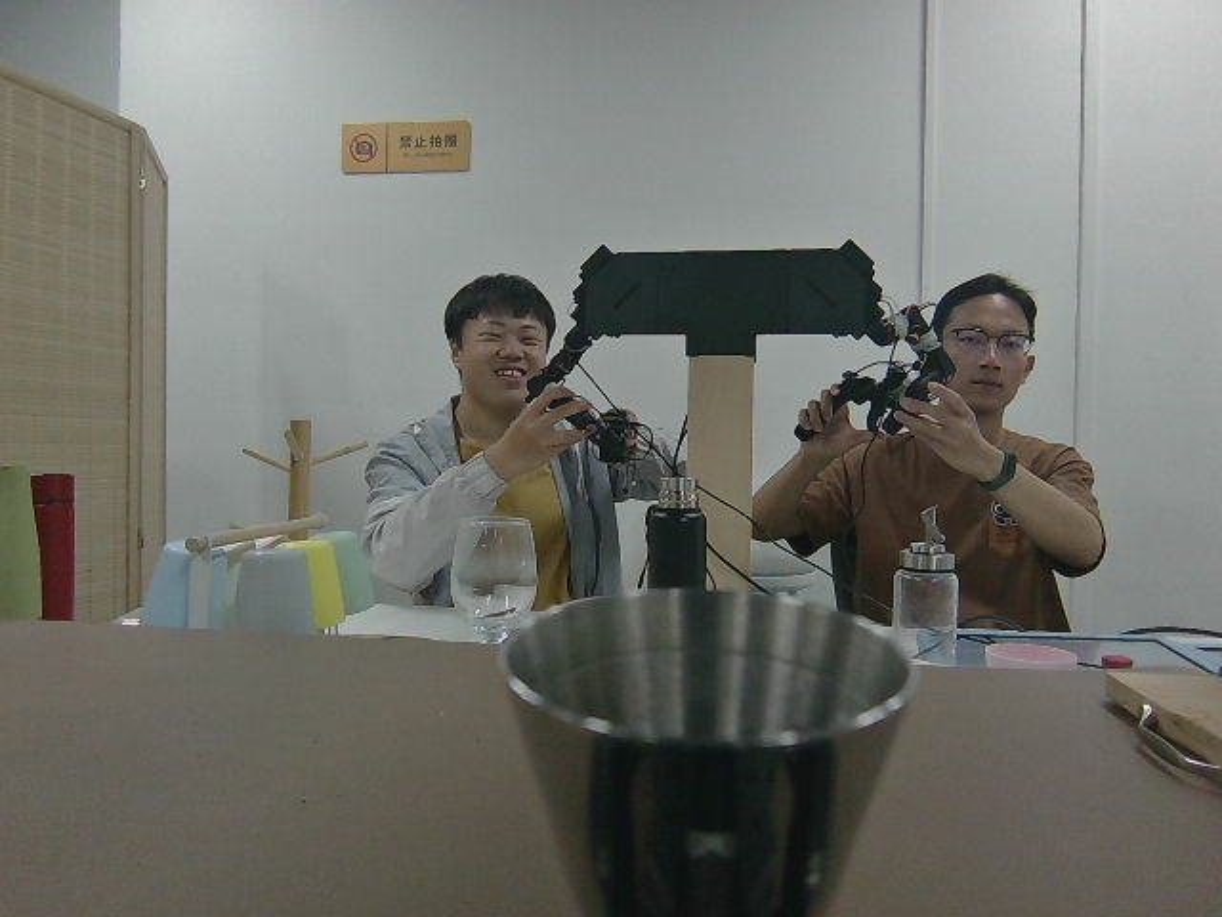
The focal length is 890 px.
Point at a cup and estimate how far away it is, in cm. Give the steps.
Pixel: (493, 577)
Opposite edges: (451, 578), (535, 578)
Span in pixels = 535 - 451 = 84 px
Actual span ≈ 7.3 cm
Depth = focal length · actual span / span in pixels = 890 · 7.3 / 84 = 77.3 cm
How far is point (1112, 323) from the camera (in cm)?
247.6
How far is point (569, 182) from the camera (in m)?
2.642
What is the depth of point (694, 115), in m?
2.606
